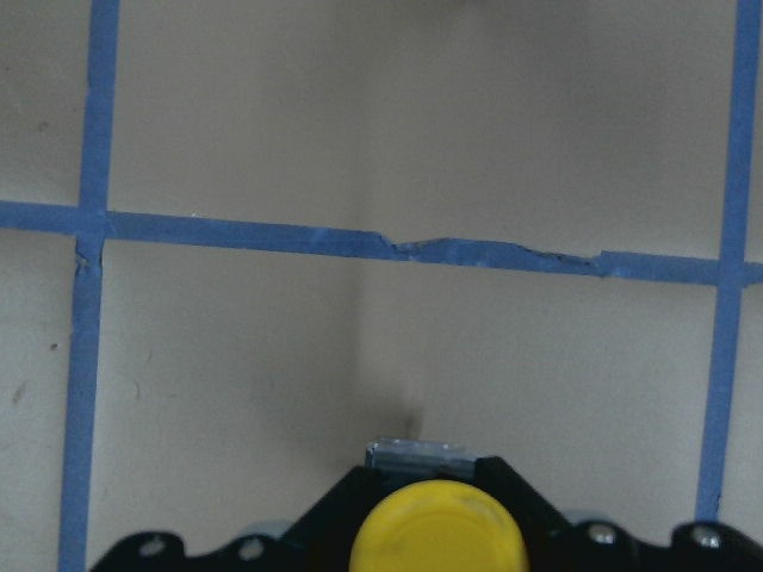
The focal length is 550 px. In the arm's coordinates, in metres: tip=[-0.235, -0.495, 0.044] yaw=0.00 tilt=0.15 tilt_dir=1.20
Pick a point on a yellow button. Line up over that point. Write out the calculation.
Yellow button: at (440, 527)
Going straight down, the gripper lands at: (424, 485)
Offset right in the picture ≈ -0.001 m
Offset up in the picture ≈ 0.004 m
Picture right, in the arm's axes = (cos(yaw), sin(yaw)) = (cos(0.00), sin(0.00)) = (1.000, 0.000)
Picture up, in the arm's axes = (-sin(yaw), cos(yaw)) = (0.000, 1.000)
Move = offset right * picture right + offset up * picture up = -0.001 * (1.000, 0.000) + 0.004 * (0.000, 1.000) = (-0.001, 0.004) m
New position = tip + move = (-0.235, -0.495) + (-0.001, 0.004) = (-0.236, -0.491) m
Distance to move = sqrt((-0.001)^2 + 0.004^2) = 0.004 m
Lined up before moving (within 0.02 m)? 0.004 < 0.02, so yes
